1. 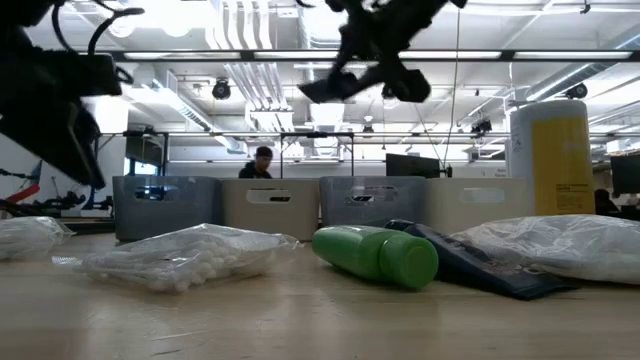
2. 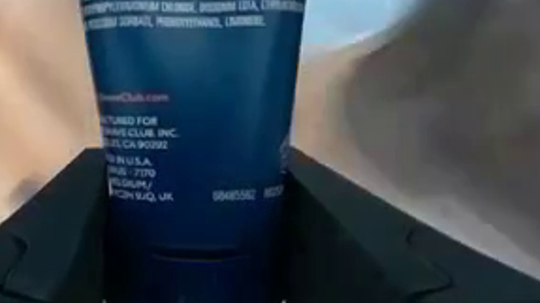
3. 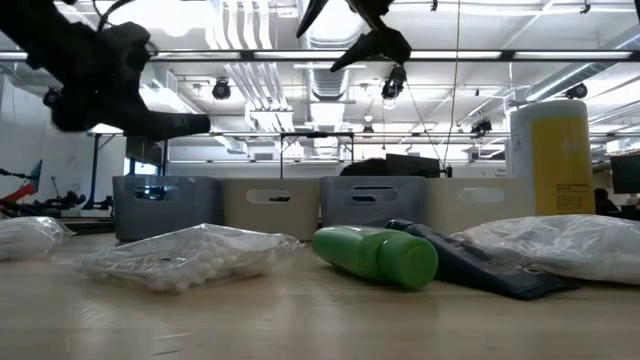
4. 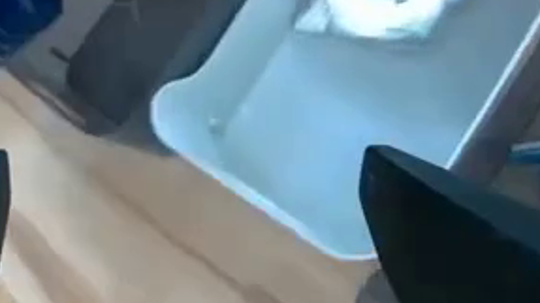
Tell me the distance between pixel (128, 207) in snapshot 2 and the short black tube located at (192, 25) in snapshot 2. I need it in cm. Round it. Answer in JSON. {"estimate_cm": 3}
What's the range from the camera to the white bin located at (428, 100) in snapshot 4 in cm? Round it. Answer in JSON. {"estimate_cm": 36}
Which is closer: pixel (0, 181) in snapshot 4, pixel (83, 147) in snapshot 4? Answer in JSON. {"estimate": "pixel (0, 181) in snapshot 4"}
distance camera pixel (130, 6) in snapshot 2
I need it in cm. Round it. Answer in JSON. {"estimate_cm": 8}
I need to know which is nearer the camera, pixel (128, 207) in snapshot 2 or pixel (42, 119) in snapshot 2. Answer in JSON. {"estimate": "pixel (128, 207) in snapshot 2"}
